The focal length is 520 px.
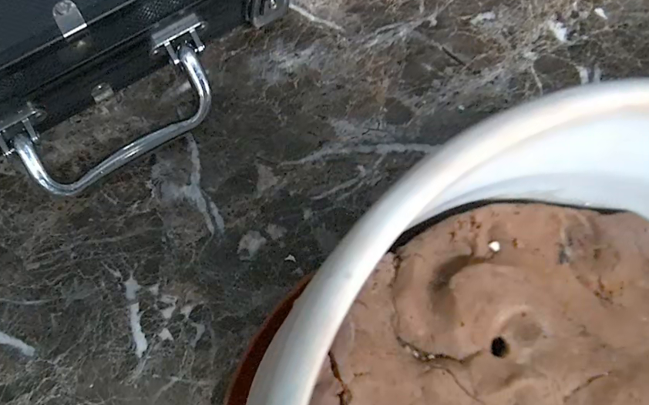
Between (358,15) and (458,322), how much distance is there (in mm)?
223

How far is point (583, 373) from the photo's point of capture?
0.495 feet

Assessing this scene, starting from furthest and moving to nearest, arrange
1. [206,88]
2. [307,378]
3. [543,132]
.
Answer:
[206,88]
[543,132]
[307,378]

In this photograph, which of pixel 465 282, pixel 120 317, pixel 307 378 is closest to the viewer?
pixel 307 378

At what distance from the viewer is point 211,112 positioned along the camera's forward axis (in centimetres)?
29.0

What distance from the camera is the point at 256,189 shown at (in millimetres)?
282

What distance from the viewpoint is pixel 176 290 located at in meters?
0.260

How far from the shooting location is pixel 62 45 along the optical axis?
22.7cm

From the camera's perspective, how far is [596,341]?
154mm

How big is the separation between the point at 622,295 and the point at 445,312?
54 millimetres

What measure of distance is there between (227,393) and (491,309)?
0.435 ft

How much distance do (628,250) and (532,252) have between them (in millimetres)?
28

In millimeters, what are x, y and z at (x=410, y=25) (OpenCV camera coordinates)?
(47, -95, 326)

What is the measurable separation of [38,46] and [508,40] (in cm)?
25.8

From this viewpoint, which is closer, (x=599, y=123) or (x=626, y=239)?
(x=599, y=123)

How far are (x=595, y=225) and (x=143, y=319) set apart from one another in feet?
0.657

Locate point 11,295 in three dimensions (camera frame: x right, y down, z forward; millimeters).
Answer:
(-161, 44, 244)

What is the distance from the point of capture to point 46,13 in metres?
0.225

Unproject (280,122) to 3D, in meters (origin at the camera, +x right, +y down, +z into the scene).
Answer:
(-0.027, -0.040, 0.295)

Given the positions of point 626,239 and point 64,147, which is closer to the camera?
point 626,239

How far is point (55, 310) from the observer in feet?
0.808

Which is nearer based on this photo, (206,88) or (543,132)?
(543,132)

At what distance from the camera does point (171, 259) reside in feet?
0.865
